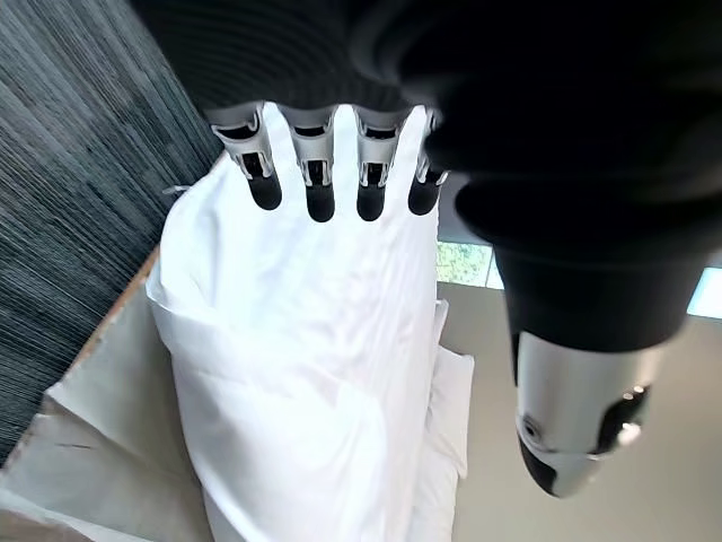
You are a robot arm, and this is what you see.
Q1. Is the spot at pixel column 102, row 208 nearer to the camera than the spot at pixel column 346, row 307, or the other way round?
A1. The spot at pixel column 346, row 307.

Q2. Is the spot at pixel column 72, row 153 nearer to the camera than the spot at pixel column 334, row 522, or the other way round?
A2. The spot at pixel column 334, row 522.

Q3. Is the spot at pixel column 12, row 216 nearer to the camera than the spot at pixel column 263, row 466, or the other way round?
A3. The spot at pixel column 263, row 466.

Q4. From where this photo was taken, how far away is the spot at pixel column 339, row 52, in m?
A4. About 0.066m.

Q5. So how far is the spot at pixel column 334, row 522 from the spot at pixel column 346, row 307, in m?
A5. About 0.241m.

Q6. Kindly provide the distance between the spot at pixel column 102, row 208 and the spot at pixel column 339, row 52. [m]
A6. About 0.821m.

